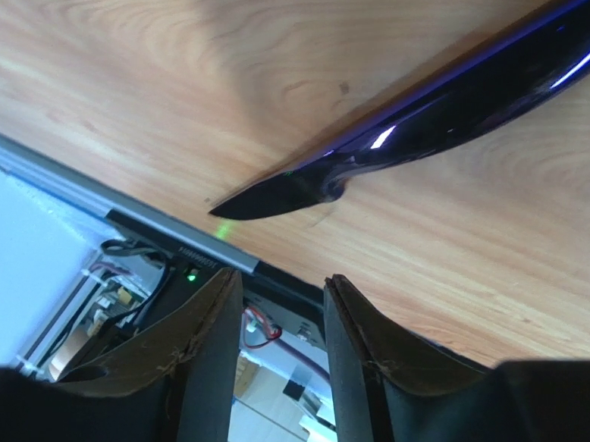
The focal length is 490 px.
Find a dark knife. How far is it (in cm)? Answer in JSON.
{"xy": [516, 71], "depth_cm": 8.8}
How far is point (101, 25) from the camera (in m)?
0.160
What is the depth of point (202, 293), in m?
0.118
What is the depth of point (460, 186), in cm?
13.2
